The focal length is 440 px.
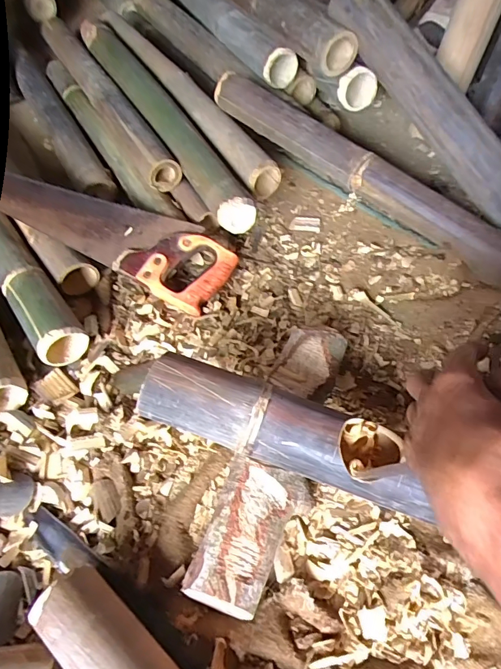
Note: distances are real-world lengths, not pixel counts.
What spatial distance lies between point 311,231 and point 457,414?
1.652ft

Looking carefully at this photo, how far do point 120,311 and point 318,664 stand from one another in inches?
19.11

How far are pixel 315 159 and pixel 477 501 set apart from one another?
0.59 metres

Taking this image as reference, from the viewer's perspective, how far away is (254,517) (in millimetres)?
432

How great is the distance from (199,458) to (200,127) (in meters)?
0.54

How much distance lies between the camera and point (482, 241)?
614mm

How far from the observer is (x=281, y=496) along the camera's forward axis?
45.1 cm

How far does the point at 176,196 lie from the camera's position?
0.72 m

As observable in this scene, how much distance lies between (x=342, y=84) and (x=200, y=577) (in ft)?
2.44

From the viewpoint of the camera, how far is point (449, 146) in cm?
65.6

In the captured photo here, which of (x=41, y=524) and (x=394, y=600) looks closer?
(x=394, y=600)

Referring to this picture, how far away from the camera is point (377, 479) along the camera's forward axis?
1.370ft

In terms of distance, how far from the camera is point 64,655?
37.0 cm

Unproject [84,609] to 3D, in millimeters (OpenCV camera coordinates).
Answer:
(-144, 238, 382)

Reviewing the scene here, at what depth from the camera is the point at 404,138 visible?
0.88 metres

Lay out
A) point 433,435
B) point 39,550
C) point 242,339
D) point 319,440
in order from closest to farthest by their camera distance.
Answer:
point 433,435 → point 319,440 → point 39,550 → point 242,339

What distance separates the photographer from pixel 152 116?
75.4cm

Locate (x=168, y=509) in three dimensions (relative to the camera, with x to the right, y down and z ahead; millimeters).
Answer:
(-91, 196, 493)

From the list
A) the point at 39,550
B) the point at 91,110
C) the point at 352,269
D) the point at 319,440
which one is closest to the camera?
the point at 319,440

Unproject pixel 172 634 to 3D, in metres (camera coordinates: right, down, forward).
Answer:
(-0.074, 0.285, 0.419)

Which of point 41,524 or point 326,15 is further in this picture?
point 326,15

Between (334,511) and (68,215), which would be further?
(68,215)

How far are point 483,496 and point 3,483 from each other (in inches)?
18.63
